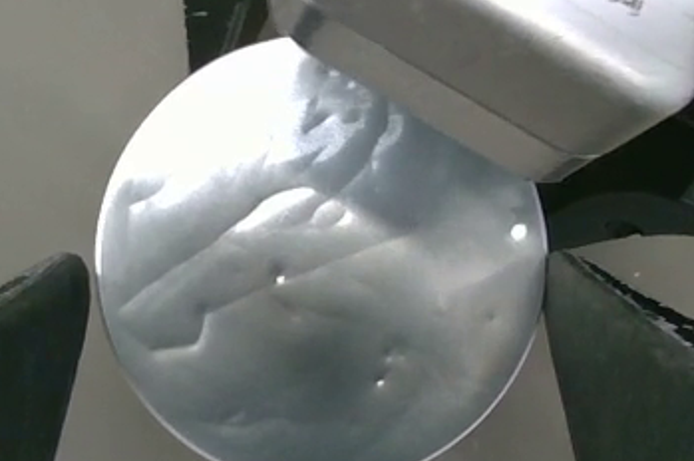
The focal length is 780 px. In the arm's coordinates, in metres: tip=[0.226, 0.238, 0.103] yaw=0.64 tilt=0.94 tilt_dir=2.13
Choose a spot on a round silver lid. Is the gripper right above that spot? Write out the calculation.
Round silver lid: at (321, 273)
Going straight down, the gripper lands at: (312, 281)
Gap right in the image ≈ 0.000 m
Gap up in the image ≈ 0.002 m
Image right, in the arm's axes = (cos(yaw), sin(yaw)) = (cos(0.64), sin(0.64)) = (0.802, 0.597)
Image up, in the arm's axes = (-sin(yaw), cos(yaw)) = (-0.597, 0.802)
Move = gap right · image right + gap up · image up = 0.000 · (0.802, 0.597) + 0.002 · (-0.597, 0.802) = (-0.001, 0.002) m
New position = tip + move = (0.226, 0.238) + (-0.001, 0.002) = (0.225, 0.240) m
Length of the move = √((-0.001)² + 0.002²) = 0.002 m
Lined up (within 0.02 m)? 0.002 < 0.02, so yes
